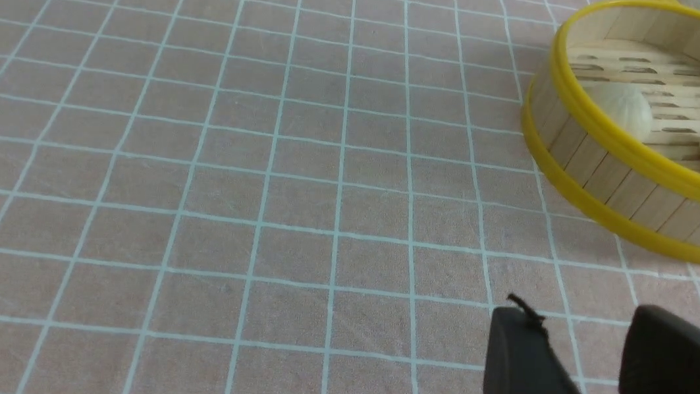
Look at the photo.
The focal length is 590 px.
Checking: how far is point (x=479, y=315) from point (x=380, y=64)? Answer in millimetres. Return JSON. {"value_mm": 232}
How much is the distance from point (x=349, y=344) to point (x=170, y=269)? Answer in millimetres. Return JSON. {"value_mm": 111}
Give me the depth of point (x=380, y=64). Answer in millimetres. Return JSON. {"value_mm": 491}
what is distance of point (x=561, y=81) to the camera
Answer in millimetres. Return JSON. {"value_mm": 413}
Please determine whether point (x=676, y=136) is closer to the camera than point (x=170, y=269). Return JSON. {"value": false}
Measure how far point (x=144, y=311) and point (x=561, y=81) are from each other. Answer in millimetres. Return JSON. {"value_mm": 308}
